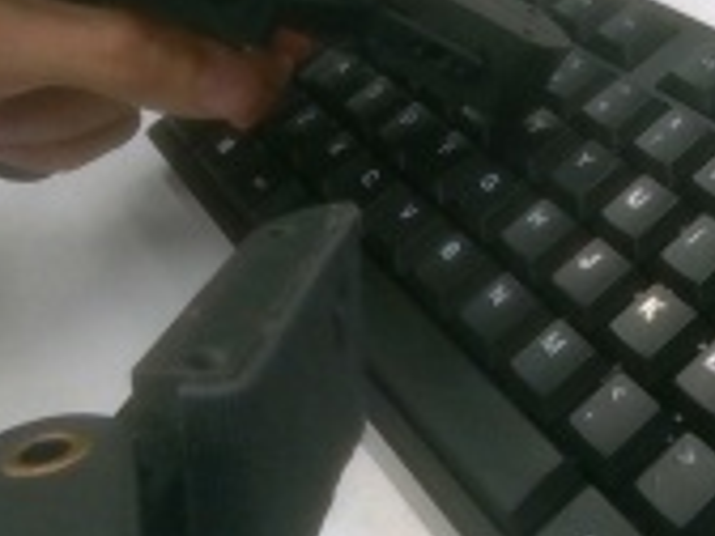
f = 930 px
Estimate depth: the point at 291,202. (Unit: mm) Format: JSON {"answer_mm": 249}
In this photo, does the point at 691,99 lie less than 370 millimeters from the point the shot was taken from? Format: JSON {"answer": true}
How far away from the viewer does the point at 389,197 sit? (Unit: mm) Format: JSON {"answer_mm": 232}
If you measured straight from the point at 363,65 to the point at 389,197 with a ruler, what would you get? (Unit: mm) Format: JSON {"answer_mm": 56}
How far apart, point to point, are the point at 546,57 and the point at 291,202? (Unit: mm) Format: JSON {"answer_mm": 80}
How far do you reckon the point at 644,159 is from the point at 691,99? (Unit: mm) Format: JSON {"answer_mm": 22}
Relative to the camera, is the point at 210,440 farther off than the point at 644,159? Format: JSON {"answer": false}
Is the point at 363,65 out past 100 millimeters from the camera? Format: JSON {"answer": true}
